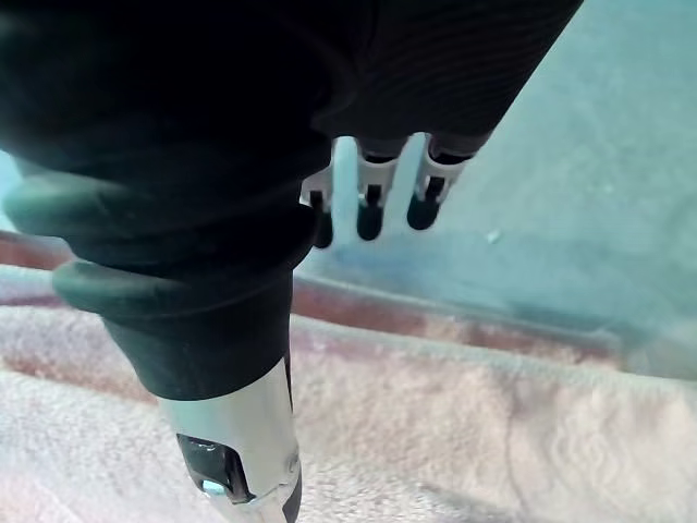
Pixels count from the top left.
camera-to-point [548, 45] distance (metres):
0.062
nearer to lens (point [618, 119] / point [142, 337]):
point [142, 337]
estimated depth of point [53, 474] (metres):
0.173
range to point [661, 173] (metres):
0.177
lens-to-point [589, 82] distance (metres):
0.173
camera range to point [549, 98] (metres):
0.176
